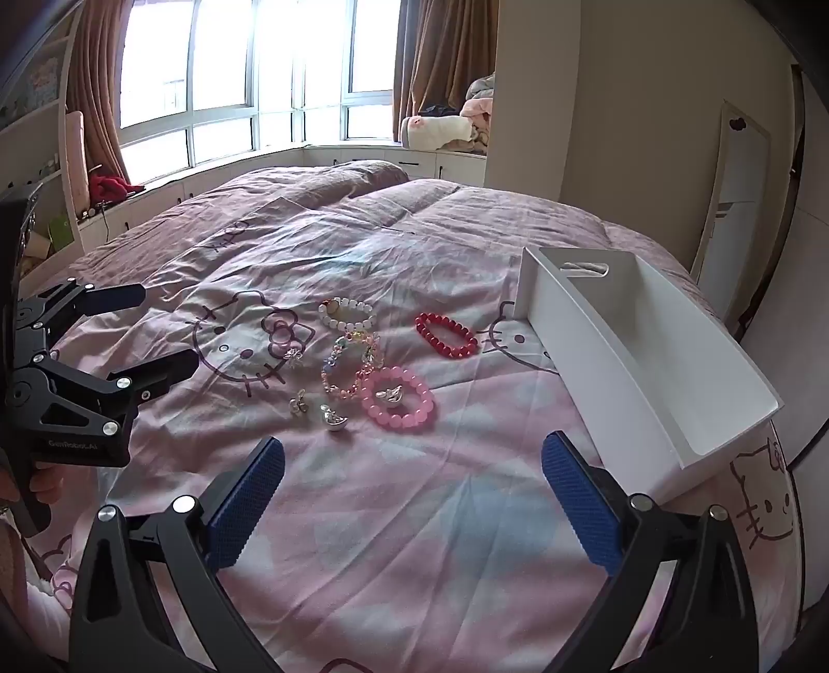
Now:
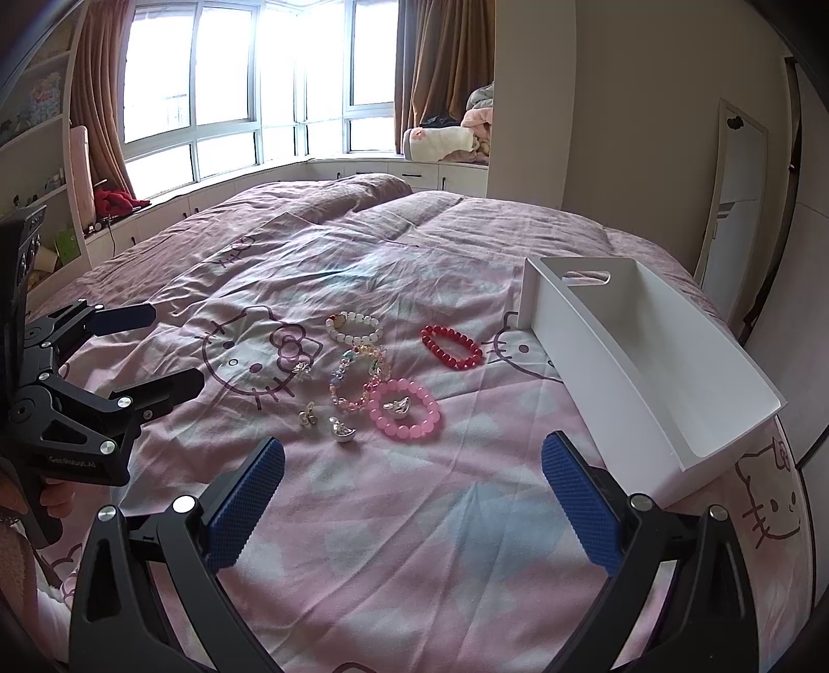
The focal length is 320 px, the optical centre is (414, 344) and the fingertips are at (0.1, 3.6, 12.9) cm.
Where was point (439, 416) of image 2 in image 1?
[432, 405]
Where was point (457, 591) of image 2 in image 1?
[449, 587]
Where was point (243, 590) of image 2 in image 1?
[231, 583]
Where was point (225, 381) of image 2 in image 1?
[214, 367]
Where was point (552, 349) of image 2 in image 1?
[548, 340]
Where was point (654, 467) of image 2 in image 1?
[652, 464]
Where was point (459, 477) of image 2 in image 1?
[452, 469]
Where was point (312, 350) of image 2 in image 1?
[304, 336]
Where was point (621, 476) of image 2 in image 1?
[617, 471]
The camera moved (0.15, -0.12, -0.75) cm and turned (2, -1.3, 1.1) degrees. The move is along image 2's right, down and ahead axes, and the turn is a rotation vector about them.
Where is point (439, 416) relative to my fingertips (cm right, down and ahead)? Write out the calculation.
Match in image 1: (432, 405)
Lens distortion: small
With the camera's turn undone = (432, 405) rotated by (-2, 1.3, -1.1) degrees = (441, 416)
Shift in x = 441 − 439 = 2 px, too small to triangulate
Depth ≈ 30.4 cm
Right of the camera = (x − centre x) × depth ÷ focal length = (439 − 414) × 30.4 ÷ 320 = 2.4 cm
Down from the camera = (y − centre y) × depth ÷ focal length = (416 − 344) × 30.4 ÷ 320 = 6.8 cm
From the fingertips = (right, down, depth) − fingertips = (2.4, 6.8, 30.4) − (0.1, 3.6, 12.9) = (2.3, 3.2, 17.5) cm
Between the fingers? no
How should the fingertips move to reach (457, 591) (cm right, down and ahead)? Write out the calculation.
Match in image 1: (449, 587)
Lens distortion: too large to triangulate
Depth ≈ 16.5 cm
Right of the camera ≈ 2.9 cm
Down from the camera ≈ 16.5 cm
From the fingertips = (right, down, depth) − fingertips = (2.9, 16.5, 16.5) − (0.1, 3.6, 12.9) = (2.8, 12.9, 3.6) cm
Between the fingers? no
